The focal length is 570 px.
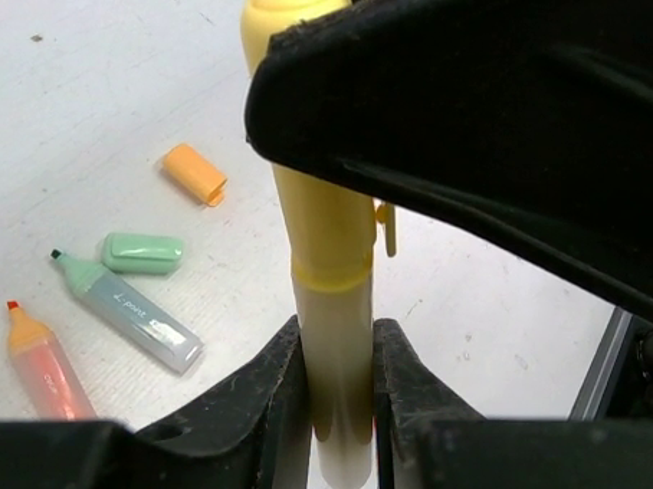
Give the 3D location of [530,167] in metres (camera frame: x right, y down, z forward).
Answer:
(0.025, -0.009, 0.068)

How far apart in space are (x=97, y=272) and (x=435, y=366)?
0.780ft

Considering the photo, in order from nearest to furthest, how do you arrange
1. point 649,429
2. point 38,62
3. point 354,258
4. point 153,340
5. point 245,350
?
1. point 649,429
2. point 354,258
3. point 153,340
4. point 245,350
5. point 38,62

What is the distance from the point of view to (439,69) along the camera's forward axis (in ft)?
0.200

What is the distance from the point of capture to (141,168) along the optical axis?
393 millimetres

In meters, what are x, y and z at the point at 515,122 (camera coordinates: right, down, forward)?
(0.022, -0.014, 0.064)

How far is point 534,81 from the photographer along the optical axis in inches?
2.41

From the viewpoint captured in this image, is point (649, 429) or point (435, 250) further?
point (435, 250)

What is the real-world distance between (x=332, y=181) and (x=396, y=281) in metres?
0.364

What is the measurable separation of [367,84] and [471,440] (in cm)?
4.2

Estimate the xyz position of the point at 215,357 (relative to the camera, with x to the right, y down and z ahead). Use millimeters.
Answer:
(-69, 71, 356)

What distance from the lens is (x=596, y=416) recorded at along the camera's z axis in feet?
1.448

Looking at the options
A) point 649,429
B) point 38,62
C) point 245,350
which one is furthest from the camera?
point 38,62

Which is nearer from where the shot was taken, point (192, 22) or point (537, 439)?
point (537, 439)

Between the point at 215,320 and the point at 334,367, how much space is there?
0.887 feet

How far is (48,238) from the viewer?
1.151 ft

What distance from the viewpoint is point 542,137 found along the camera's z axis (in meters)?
0.065

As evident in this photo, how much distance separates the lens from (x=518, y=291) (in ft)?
1.545

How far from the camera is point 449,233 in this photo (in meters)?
0.469

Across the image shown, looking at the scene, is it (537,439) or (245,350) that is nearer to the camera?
(537,439)

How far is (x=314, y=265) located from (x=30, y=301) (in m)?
0.295

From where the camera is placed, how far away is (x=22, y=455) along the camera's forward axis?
0.034 meters

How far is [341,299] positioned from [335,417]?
0.037 m
